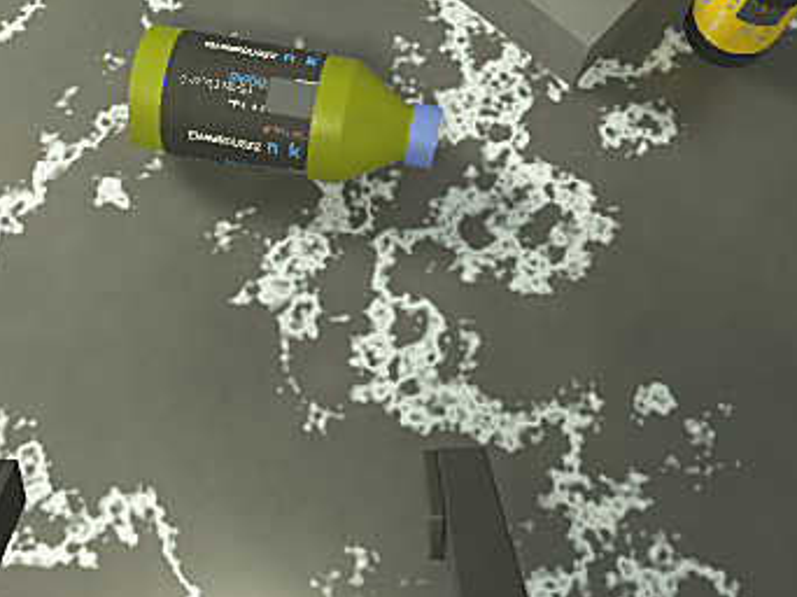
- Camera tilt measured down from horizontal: 74 degrees
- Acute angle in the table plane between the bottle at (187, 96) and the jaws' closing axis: 12 degrees
